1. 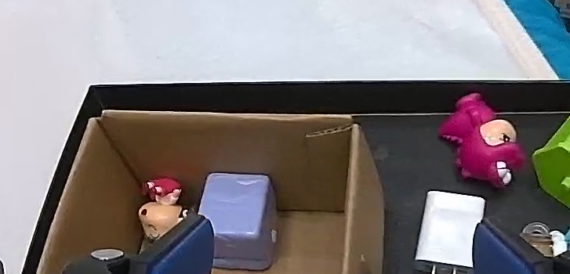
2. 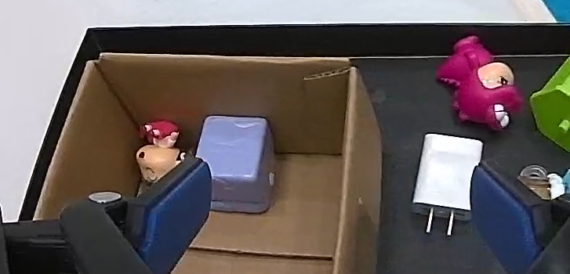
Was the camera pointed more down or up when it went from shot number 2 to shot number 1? up
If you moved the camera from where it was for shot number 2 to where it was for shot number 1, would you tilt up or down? up
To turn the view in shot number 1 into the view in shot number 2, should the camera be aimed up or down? down
